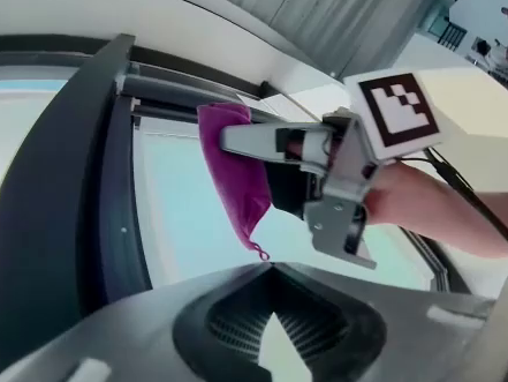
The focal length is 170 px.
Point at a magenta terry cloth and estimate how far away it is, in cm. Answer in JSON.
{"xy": [239, 177], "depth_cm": 16.4}
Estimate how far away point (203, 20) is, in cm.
76.6
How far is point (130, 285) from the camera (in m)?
0.095
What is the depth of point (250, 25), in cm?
98.8
